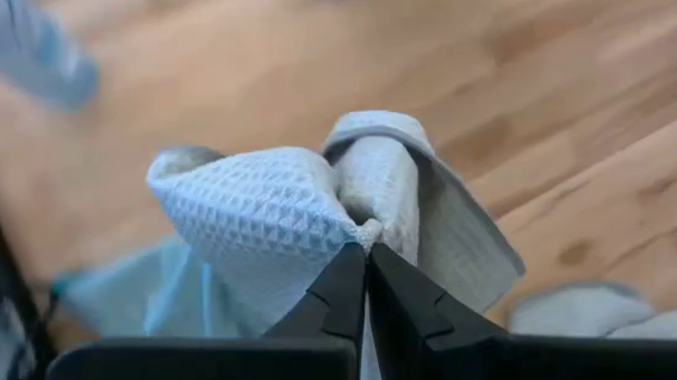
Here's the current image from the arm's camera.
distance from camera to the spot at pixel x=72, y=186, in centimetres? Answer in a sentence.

From the viewpoint of this photo, the spot at pixel x=72, y=186 is 32.7 centimetres away.

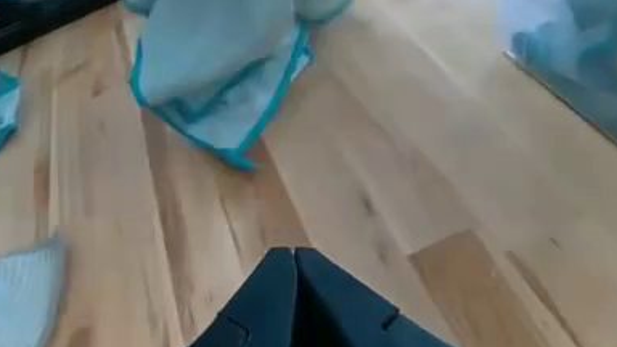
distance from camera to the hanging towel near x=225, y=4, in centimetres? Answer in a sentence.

From the viewpoint of this photo, the hanging towel near x=225, y=4 is 32.8 centimetres away.

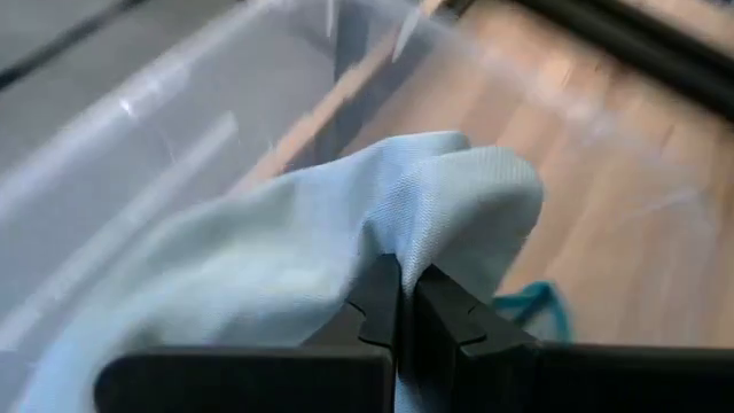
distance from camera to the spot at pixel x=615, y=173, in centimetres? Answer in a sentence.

From the viewpoint of this photo, the spot at pixel x=615, y=173 is 32.3 centimetres away.

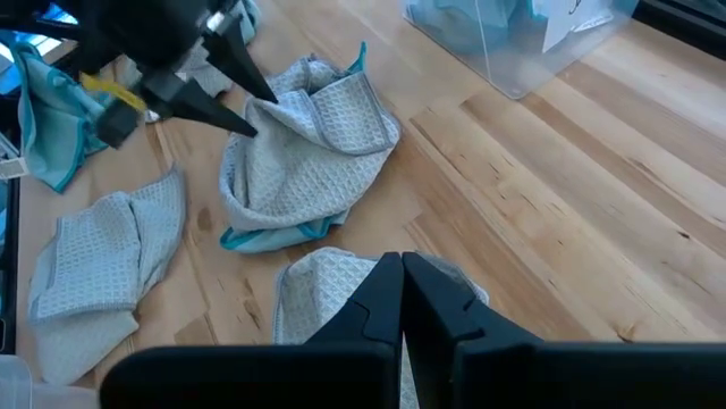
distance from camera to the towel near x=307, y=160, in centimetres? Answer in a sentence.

From the viewpoint of this photo, the towel near x=307, y=160 is 33.9 centimetres away.

